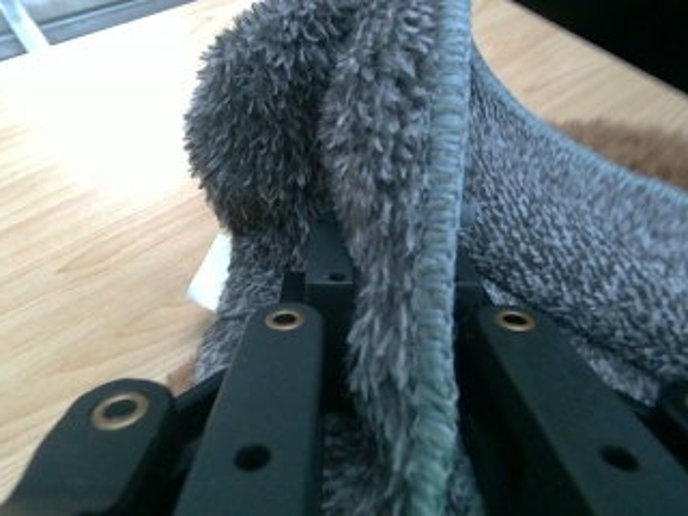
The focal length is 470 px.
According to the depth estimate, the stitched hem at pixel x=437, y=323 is 7.3 centimetres from the camera.
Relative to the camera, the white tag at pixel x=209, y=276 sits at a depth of 26.3 centimetres.
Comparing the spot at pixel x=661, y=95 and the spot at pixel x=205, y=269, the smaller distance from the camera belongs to the spot at pixel x=205, y=269.
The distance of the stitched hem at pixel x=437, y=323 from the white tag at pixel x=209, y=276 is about 21.1 centimetres.
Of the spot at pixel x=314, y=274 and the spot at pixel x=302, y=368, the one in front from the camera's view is the spot at pixel x=302, y=368.
